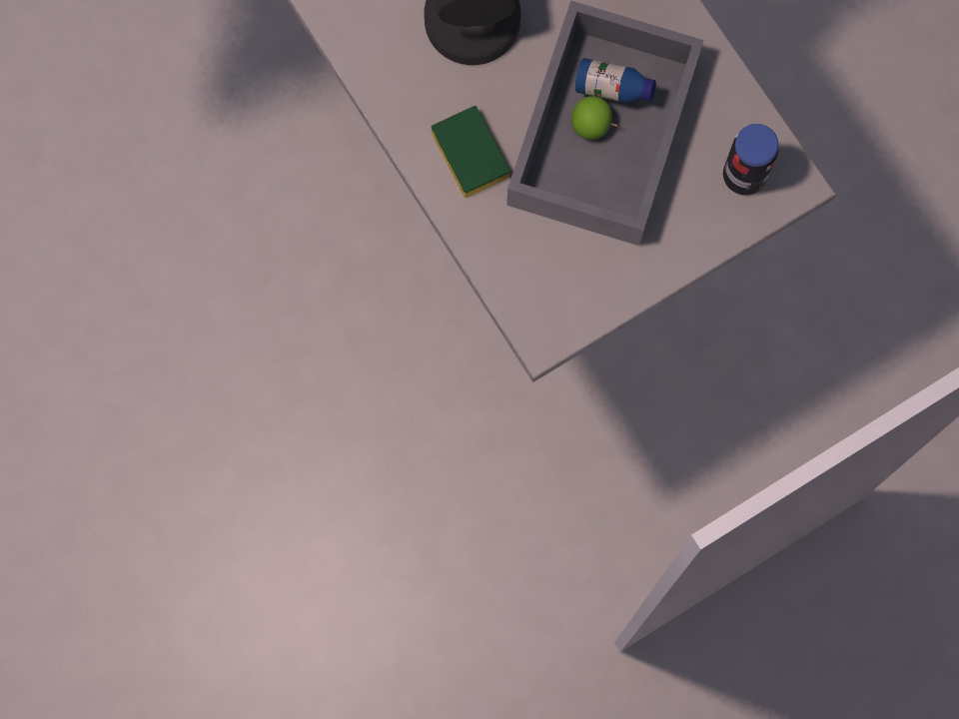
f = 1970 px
* **the jar at column 750, row 159 z-depth:** 2.7 meters
* **distance between the spot at pixel column 622, row 90 and the sponge at column 471, row 151:** 0.2 meters
* **camera-to-bottle at column 612, row 82 distance:** 2.8 meters
* **closer to camera (the sponge at column 471, row 151 vs the spot at pixel column 814, row 234):** the sponge at column 471, row 151
